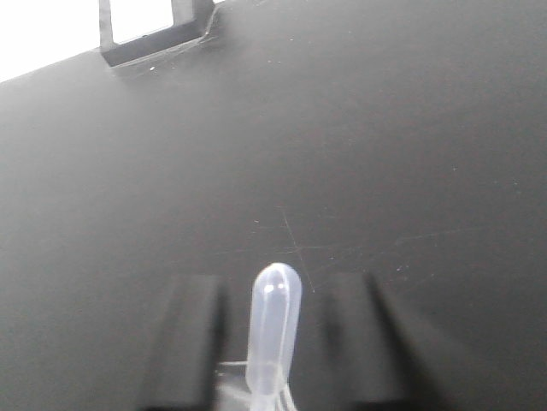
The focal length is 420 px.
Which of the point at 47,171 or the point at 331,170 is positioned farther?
the point at 47,171

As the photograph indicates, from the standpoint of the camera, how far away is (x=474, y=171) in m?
0.250

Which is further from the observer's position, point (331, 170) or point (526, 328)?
point (331, 170)

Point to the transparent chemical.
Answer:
(235,377)

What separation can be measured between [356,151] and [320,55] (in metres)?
0.146

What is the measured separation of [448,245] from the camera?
22.7 centimetres

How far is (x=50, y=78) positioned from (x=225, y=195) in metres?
0.460

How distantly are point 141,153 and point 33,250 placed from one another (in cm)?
12.2

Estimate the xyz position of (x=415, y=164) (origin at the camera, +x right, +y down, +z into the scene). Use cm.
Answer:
(9.2, -1.7, 27.1)

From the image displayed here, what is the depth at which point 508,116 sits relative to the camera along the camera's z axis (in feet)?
0.882

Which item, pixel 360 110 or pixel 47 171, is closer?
pixel 360 110

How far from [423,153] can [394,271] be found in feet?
0.294

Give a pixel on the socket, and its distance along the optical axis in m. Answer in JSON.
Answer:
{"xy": [153, 25], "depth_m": 0.526}

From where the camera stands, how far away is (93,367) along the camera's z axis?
255 millimetres

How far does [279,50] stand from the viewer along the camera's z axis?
17.15 inches

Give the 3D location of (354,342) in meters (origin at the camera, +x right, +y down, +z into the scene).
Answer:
(0.016, 0.029, 0.082)

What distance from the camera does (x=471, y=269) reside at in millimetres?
214

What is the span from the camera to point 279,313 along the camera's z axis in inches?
5.37

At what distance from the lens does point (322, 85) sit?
1.198 ft
